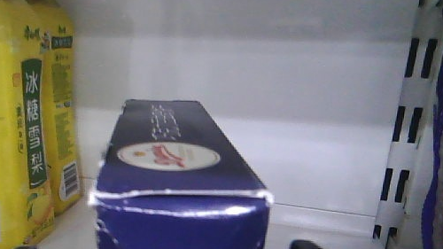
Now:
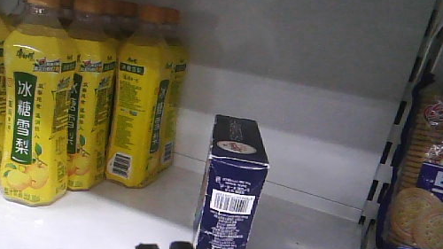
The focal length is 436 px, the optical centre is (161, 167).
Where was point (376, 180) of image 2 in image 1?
[389, 168]
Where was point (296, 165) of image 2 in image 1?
[267, 165]
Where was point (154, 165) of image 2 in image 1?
[46, 206]
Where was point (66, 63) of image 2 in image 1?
out of view
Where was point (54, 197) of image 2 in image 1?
out of view
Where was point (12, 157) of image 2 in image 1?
out of view
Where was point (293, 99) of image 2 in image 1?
[246, 66]
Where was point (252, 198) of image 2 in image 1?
out of view
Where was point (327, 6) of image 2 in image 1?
out of view
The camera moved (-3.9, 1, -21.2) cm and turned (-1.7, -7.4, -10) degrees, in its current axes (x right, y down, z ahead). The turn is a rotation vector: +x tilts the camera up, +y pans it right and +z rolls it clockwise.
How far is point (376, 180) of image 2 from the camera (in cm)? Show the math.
In image 1: (389, 168)
Lens distortion: small
Corrected for the turn = (389, 168) rotated by (1.7, 7.4, 10) degrees = (463, 203)
Parallax in x = 463 − 376 = 87 px
Pixels from centre = 463 − 161 = 302 px
Depth = (focal length × move right − pixels from centre × move ahead) ÷ parallax = (436 × (-3.9) − 302 × (-21.2)) ÷ 87 = (-1700.4 − (-6402.4)) ÷ 87 = 4702 ÷ 87 = 54.0 cm
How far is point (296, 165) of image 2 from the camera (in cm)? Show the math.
In image 1: (267, 165)
Lens distortion: small
Corrected for the turn = (267, 165) rotated by (1.7, 7.4, 10) degrees = (328, 176)
Parallax in x = 328 − 296 = 32 px
Pixels from centre = 328 − 161 = 167 px
Depth = (focal length × move right − pixels from centre × move ahead) ÷ parallax = (436 × (-3.9) − 167 × (-21.2)) ÷ 32 = (-1700.4 − (-3540.4)) ÷ 32 = 1840 ÷ 32 = 57.5 cm
